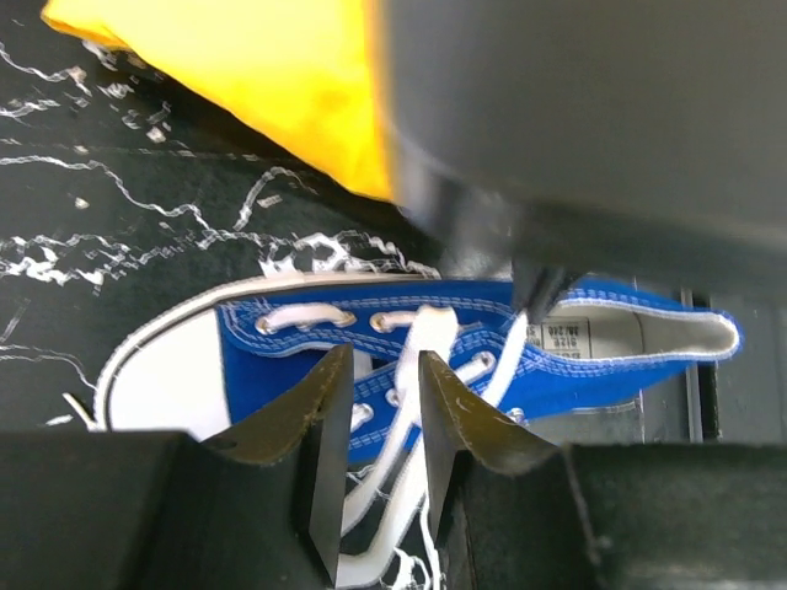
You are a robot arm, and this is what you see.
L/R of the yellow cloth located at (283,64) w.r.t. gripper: Left.
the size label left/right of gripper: Right.
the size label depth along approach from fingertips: 5.7 centimetres.
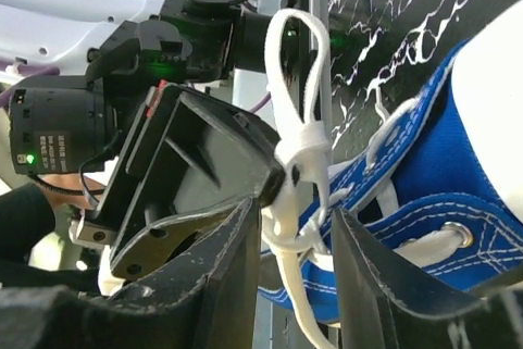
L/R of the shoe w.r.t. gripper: Right.
